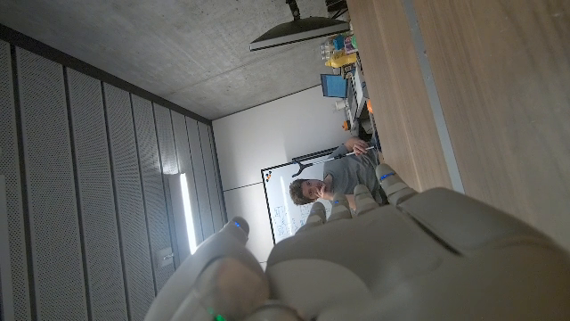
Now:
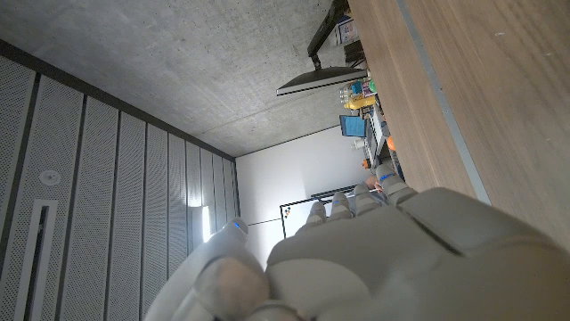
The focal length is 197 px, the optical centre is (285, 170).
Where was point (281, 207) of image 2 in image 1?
[262, 171]
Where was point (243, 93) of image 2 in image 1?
[214, 46]
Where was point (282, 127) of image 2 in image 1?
[261, 86]
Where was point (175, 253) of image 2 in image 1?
[156, 224]
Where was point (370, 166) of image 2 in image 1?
[350, 128]
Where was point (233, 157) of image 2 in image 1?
[209, 120]
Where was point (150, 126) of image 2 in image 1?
[106, 85]
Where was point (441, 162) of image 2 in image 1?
[417, 134]
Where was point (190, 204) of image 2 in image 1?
[165, 172]
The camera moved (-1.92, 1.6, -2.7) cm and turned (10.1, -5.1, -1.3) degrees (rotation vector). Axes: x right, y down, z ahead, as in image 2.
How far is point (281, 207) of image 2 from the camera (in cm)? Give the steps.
Match in image 1: (262, 171)
Lens distortion: small
With the camera's turn undone = (262, 171) rotated by (-10.1, 5.1, 1.3) degrees = (279, 206)
Disparity in x = 279 - 281 = -2 px, too small to triangulate
Estimated depth ≈ 214.2 cm
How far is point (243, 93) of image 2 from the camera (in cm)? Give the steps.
Match in image 1: (214, 46)
Lens distortion: small, but non-square pixels can throw off triangulation
Estimated depth ≈ 157.6 cm
